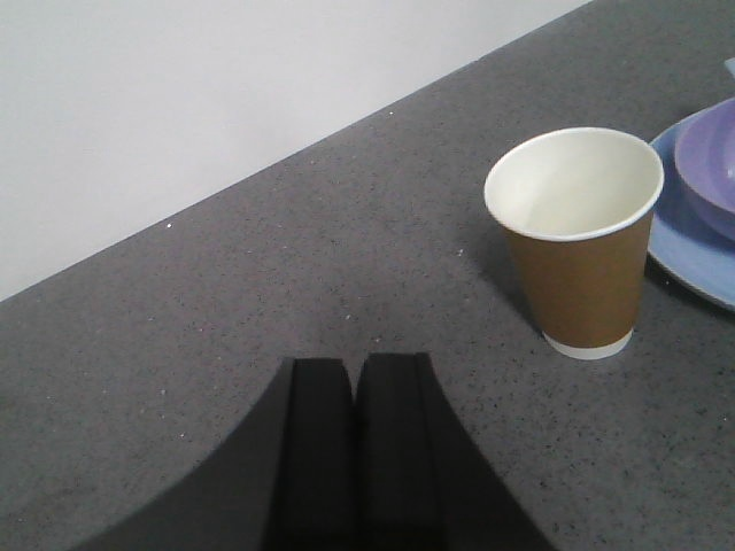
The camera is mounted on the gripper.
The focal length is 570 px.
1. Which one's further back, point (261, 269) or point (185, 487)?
point (261, 269)
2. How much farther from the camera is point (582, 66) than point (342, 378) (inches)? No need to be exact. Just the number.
19
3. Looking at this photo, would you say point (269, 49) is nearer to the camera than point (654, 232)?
no
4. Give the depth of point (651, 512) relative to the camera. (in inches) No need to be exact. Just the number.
12
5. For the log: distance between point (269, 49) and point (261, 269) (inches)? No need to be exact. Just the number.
9
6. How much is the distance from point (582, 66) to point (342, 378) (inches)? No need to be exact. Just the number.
23
